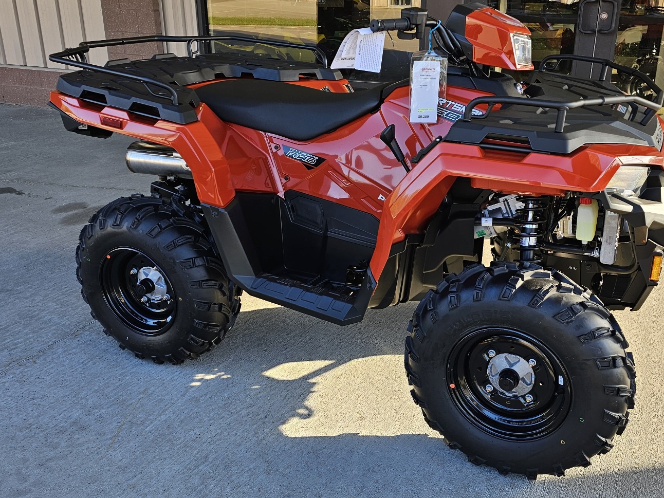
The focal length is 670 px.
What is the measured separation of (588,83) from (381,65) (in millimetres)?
944

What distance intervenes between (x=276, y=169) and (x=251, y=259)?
1.28 feet

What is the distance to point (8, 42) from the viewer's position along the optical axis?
8339 millimetres

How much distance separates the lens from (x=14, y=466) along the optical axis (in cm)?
233

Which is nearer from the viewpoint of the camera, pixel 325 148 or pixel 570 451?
pixel 570 451

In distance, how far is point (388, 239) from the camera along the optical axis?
7.41ft

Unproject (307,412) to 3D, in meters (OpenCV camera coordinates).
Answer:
(-0.09, 0.62, 2.58)

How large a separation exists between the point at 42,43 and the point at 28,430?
683 centimetres

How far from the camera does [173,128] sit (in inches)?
102

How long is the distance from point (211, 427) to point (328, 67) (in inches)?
75.4

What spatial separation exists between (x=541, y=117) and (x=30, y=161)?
511cm

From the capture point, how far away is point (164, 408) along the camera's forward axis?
2.63 meters

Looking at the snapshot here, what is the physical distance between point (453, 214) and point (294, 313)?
1.24 m

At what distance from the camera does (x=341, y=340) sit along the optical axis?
10.1 feet

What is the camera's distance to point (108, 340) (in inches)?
123

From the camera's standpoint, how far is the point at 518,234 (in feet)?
7.35

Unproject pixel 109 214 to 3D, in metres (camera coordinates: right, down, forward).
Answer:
(-0.93, -0.15, 2.84)

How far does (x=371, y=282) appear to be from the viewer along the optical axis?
2386mm

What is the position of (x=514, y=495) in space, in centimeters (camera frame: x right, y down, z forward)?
(59, 79, 216)

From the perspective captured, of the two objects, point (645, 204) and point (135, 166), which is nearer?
point (645, 204)
